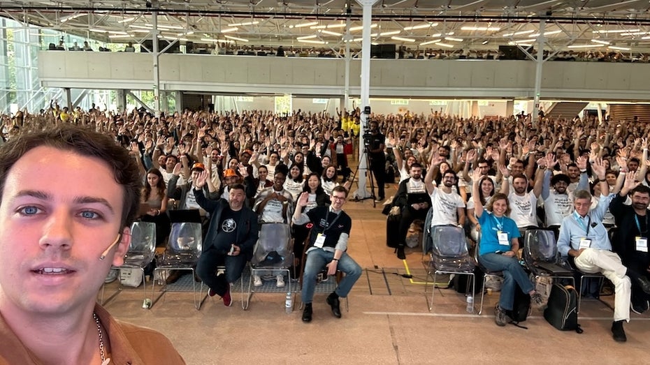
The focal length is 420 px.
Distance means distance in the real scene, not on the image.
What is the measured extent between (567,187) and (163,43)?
23.1m

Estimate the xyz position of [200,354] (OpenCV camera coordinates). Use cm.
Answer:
(-104, 145, 351)

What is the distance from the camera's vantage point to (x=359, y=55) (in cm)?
1991

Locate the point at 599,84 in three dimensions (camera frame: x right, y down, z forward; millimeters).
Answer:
(13959, -5014, 21203)

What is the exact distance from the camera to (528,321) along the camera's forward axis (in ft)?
13.9

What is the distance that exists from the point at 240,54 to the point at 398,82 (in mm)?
8352

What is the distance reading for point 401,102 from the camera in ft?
86.0

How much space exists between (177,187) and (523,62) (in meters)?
20.4

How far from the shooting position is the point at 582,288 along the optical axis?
15.8 ft

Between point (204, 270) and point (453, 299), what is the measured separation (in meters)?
2.74

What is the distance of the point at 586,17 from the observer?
16.2 meters

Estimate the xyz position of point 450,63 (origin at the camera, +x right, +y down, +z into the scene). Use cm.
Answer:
(639, -605, 2122)

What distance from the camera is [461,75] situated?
70.0ft

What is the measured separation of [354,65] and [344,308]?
18.8 metres

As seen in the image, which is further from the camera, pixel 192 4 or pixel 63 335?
pixel 192 4

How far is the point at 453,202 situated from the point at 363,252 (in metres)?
1.58

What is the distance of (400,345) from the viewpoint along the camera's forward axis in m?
3.70

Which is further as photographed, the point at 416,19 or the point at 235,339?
the point at 416,19

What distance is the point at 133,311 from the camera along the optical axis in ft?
13.8

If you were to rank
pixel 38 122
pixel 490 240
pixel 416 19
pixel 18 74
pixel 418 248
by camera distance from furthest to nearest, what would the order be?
pixel 18 74 → pixel 416 19 → pixel 418 248 → pixel 490 240 → pixel 38 122

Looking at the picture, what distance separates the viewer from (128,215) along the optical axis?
0.91 m

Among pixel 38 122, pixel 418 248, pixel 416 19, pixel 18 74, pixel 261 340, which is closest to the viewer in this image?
pixel 38 122
